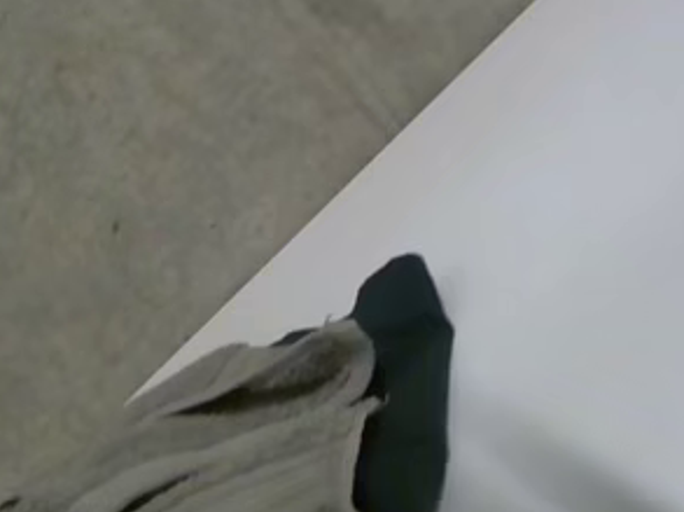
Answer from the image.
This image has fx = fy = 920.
<question>What's the distance between the point at <73, 232> and the point at <43, 125> in cm? Roughly is fine.</question>
<answer>8 cm.</answer>
<question>Say how far the point at <260, 433> is from the point at <617, 57>. Use cm. Roughly is fine.</question>
<answer>30 cm.</answer>
<question>depth check: the point at <617, 57> vs the point at <43, 125>, which is farther</question>
<answer>The point at <43, 125>.</answer>
<question>Estimate how far from the lens the point at <75, 466> is. Use cm. Roughly is fine.</question>
<answer>43 cm.</answer>
<question>Depth to the point at <73, 232>, please. Use cm. Roughly is fine.</question>
<answer>66 cm.</answer>
<question>Estimate the distance that separates the point at <496, 192> and the point at <113, 75>. Use cm. Roughly is fine.</question>
<answer>30 cm.</answer>
